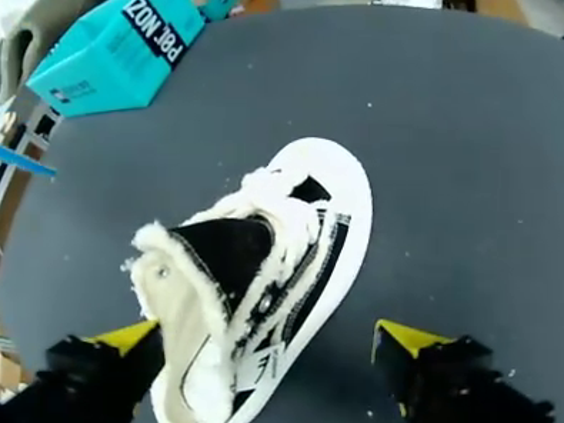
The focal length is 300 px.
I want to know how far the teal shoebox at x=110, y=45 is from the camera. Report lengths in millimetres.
Around 325 mm.

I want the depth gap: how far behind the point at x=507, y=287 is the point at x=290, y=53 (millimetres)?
Around 184 mm.

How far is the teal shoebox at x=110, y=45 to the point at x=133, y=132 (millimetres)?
Around 143 mm.

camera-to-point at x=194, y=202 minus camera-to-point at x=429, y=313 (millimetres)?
Around 113 mm.

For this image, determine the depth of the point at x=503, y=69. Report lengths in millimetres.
Around 252 mm.

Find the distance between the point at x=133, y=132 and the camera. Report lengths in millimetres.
Around 411 mm.

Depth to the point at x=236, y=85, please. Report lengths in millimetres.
Around 370 mm.

